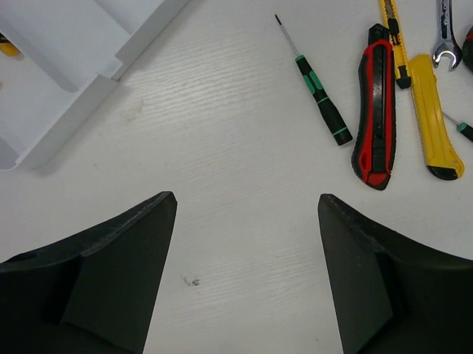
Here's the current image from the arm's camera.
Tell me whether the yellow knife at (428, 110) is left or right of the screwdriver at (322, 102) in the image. right
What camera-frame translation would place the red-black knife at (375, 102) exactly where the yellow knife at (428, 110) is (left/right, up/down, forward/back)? 5.3 cm to the right, 0.7 cm down, 0.3 cm forward
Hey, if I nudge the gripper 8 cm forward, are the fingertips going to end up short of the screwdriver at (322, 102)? yep
